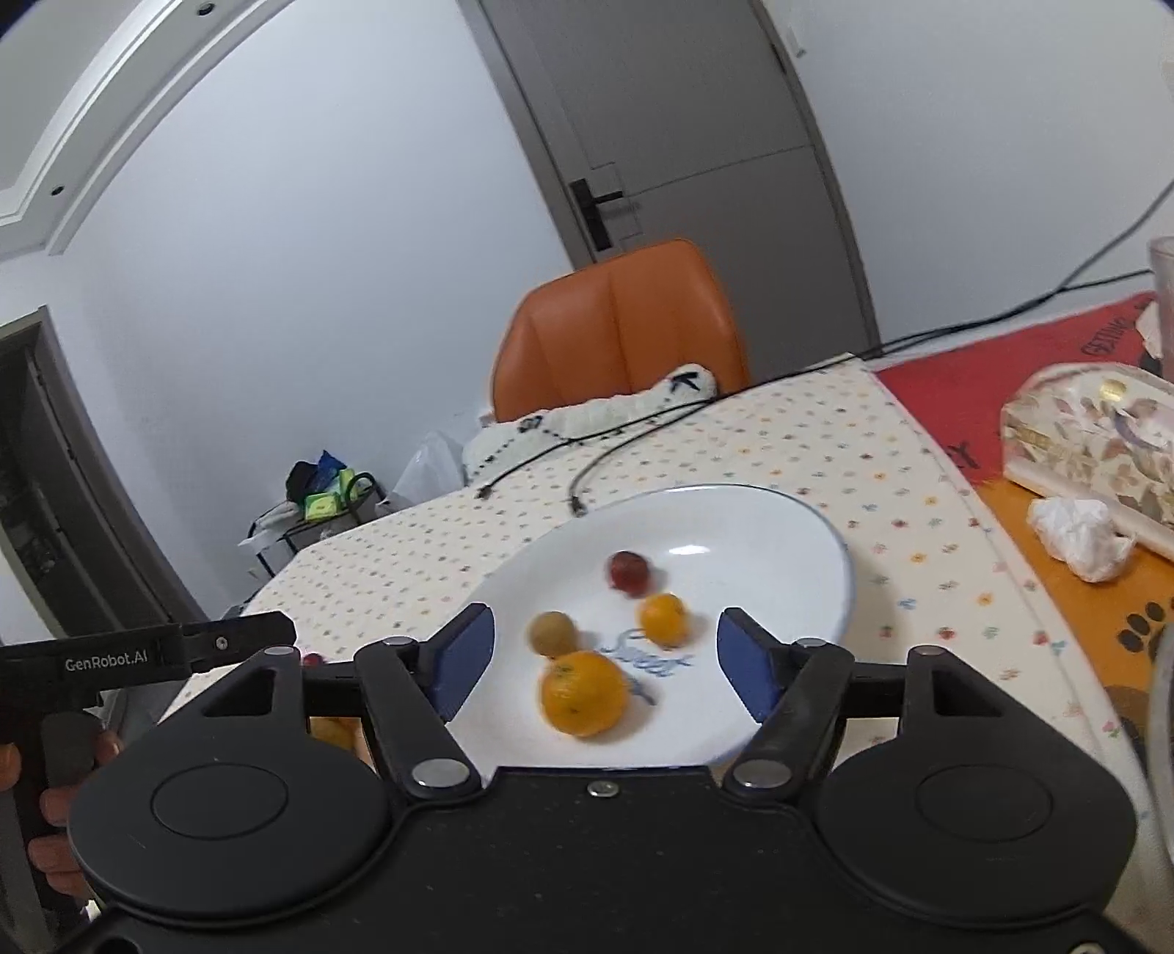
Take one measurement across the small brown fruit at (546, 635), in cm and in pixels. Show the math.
Physical span ≈ 2.6 cm
Edges: (528, 642), (576, 626)
Span in the image = √((576 − 528)² + (642 − 626)²) = 51 px
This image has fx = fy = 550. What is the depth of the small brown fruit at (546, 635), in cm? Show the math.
Distance = focal length × physical span / span in the image = 550 × 2.6 / 51 = 28.0 cm
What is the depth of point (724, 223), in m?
1.490
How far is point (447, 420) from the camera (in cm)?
184.9
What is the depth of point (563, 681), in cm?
21.7
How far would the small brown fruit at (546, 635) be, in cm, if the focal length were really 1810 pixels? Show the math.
Distance = focal length × physical span / span in the image = 1810 × 2.6 / 51 = 92.3 cm
